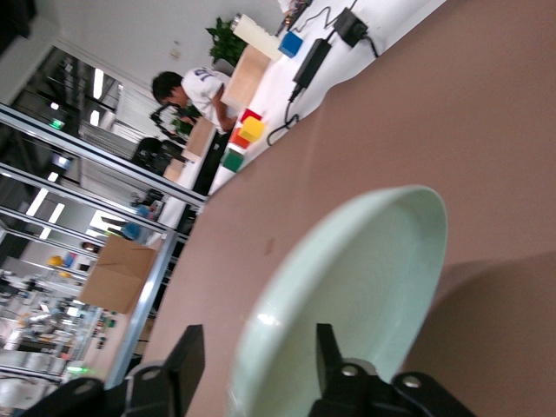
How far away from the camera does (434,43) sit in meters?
0.396

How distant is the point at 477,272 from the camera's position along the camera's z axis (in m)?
0.236

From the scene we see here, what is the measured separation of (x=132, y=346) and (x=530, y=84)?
1.774 m

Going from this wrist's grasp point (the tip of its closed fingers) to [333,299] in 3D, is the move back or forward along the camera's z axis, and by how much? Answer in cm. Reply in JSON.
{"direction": "forward", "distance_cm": 2.3}

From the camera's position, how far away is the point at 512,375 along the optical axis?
0.631 feet

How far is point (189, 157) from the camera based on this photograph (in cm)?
193.8

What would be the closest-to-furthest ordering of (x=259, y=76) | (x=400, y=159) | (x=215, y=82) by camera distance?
(x=400, y=159) < (x=259, y=76) < (x=215, y=82)

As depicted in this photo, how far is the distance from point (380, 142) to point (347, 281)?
25.7 centimetres

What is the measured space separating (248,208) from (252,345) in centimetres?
60.6

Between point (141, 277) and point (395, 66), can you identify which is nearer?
point (395, 66)

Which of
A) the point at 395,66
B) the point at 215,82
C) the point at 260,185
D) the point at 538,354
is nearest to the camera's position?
the point at 538,354

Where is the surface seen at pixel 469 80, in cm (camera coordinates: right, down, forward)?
(18.1, -12.6, 32.0)

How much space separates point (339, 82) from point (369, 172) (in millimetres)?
303

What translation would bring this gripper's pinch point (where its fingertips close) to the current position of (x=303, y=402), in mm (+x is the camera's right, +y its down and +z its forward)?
(22, 34, 5)

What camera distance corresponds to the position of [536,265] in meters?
0.205

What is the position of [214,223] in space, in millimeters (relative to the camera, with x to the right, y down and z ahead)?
(-185, 32, 936)

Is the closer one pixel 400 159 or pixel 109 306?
pixel 400 159

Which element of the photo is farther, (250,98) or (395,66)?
(250,98)

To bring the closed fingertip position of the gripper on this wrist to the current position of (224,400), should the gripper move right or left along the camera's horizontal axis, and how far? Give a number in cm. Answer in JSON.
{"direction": "left", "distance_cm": 6.8}

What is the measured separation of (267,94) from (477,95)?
930 mm

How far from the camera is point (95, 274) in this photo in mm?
1716

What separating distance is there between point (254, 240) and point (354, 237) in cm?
46.3

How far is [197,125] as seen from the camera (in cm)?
195.8

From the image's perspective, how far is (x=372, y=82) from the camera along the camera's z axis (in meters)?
0.488

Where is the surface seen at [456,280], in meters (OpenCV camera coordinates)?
(0.130, 0.050, 0.247)

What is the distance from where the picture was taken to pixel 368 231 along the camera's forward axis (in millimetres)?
193

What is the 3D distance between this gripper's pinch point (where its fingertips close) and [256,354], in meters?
0.033
